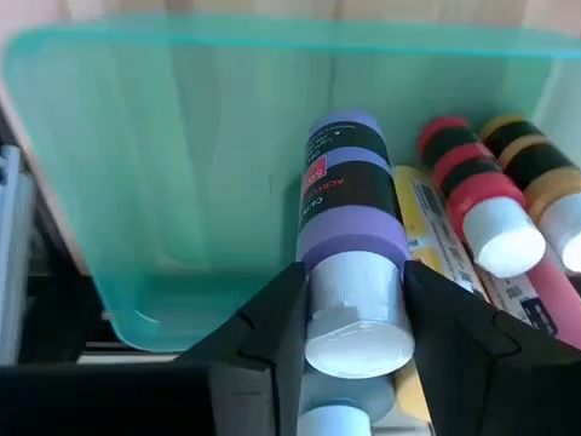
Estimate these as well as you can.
> How far is the white cap at pixel (358, 328) to the purple paint bottle at pixel (354, 248)? [inches]
0.9 in
> What gripper opening do I need for the white cap at pixel (358, 328)? [inches]
0.9 in
> Jaw opening for the purple paint bottle? [inches]
1.2 in
> wondering how long the white cap at pixel (358, 328) is
[inches]
1.3 in
